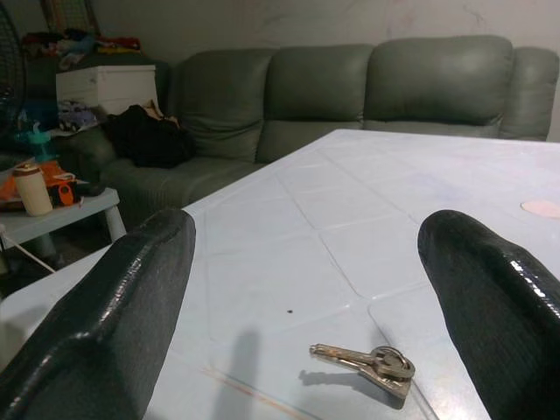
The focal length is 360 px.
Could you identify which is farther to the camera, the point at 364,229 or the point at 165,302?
the point at 364,229

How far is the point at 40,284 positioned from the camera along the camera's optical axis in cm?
27.7

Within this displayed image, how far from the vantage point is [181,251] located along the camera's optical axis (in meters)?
0.090

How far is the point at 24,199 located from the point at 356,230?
1.104 m

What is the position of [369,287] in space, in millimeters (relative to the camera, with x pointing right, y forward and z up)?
(68, 272, -63)

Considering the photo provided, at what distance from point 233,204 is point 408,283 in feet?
0.770

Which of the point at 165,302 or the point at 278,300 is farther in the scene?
the point at 278,300

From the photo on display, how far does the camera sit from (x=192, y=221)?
0.104 meters

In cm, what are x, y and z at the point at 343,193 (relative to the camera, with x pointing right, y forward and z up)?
(8.2, 46.7, 1.5)

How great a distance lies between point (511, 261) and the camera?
0.068 meters

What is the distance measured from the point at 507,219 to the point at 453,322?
1.167 feet

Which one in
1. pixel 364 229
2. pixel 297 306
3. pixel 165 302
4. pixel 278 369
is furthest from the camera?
pixel 364 229

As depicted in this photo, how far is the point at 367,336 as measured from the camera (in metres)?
0.223

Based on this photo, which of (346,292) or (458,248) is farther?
(346,292)

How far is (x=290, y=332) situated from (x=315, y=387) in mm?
44

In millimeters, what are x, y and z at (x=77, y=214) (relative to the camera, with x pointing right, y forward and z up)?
(-668, 1153, -32)

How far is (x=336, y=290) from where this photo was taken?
0.271 meters

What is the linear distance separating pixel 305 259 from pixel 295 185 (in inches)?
8.12

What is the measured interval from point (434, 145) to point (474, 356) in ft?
2.385

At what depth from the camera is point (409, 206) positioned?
1.376 ft

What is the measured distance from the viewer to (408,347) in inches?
8.35

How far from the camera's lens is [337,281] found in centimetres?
28.0

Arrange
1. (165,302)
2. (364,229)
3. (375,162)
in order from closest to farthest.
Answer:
(165,302) < (364,229) < (375,162)
